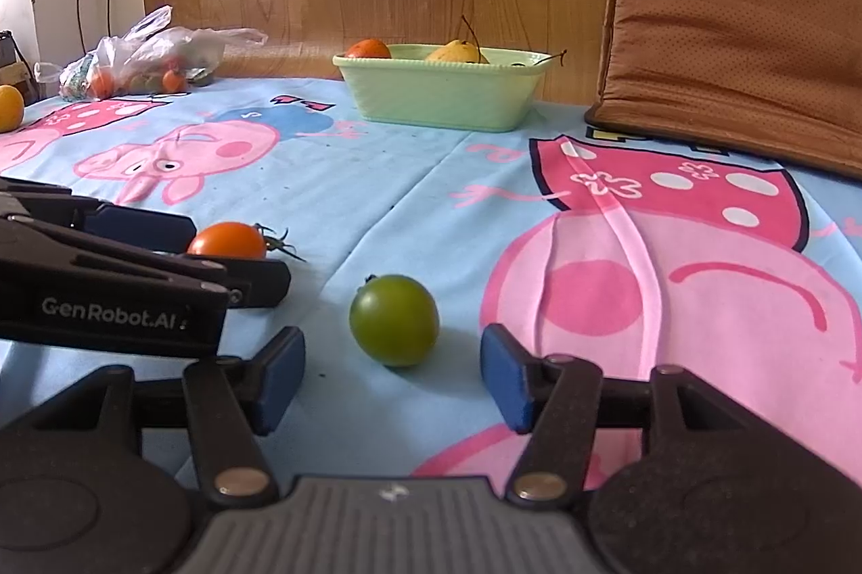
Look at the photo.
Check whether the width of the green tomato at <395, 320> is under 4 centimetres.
yes
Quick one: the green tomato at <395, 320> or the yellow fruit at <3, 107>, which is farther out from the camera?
yellow fruit
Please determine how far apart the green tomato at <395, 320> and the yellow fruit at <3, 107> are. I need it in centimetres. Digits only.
59.8
